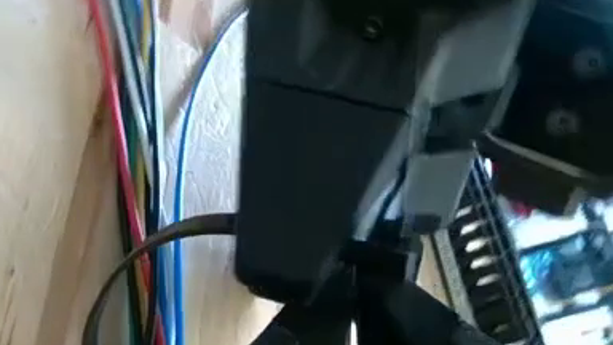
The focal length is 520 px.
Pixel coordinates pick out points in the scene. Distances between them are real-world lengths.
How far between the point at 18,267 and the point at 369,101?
90 mm

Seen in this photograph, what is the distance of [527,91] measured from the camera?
5.80 inches

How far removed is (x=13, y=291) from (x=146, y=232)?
4.5cm

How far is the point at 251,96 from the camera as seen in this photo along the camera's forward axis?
0.293ft

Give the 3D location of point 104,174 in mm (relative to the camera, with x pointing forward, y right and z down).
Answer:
(151, -59, 1)

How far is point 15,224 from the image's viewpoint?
0.400ft

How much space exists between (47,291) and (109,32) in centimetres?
9.6

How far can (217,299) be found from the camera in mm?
170

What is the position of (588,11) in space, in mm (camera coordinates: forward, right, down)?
(131, 71, -41)

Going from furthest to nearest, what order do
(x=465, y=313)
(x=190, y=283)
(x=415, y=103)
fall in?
(x=465, y=313), (x=190, y=283), (x=415, y=103)

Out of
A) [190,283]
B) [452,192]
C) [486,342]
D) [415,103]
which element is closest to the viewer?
[486,342]

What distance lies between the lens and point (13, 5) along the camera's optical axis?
14.9 centimetres

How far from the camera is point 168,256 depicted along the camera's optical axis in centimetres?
15.9

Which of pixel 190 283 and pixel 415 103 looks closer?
pixel 415 103

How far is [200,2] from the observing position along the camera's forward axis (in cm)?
24.3

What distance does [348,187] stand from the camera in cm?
7.9

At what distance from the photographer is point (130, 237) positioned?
150 millimetres

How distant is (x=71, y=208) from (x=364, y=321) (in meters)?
0.089

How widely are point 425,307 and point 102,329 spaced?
3.54 inches

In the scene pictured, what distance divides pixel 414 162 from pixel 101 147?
0.094 m

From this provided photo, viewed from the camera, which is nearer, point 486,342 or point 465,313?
point 486,342

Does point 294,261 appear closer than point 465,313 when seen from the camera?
Yes

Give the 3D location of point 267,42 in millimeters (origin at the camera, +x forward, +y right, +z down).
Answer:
(99, -7, -25)
